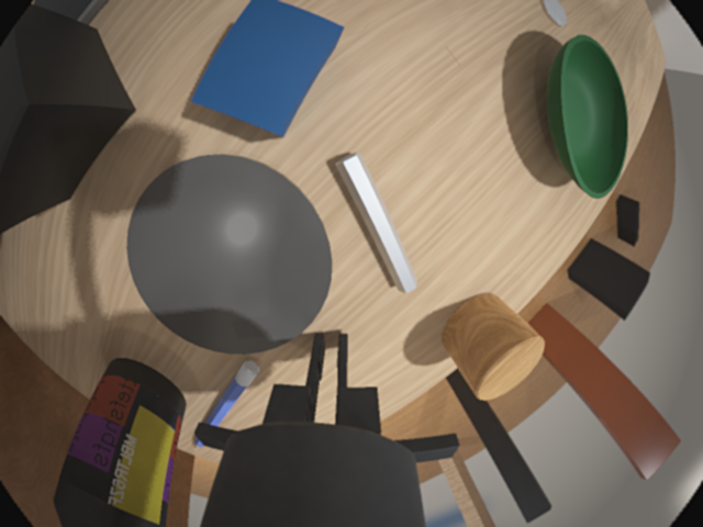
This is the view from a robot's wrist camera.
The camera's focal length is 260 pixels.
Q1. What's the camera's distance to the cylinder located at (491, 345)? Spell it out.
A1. Four inches

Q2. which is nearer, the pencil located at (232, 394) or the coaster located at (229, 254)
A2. The coaster

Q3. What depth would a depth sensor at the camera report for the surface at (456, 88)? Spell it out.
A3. Three inches

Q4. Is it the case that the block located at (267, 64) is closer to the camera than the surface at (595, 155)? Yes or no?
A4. Yes

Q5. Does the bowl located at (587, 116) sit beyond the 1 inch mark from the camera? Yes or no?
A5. Yes

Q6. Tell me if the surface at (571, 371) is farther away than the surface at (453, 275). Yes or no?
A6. Yes

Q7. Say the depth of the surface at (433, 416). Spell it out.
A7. Seventy-one inches

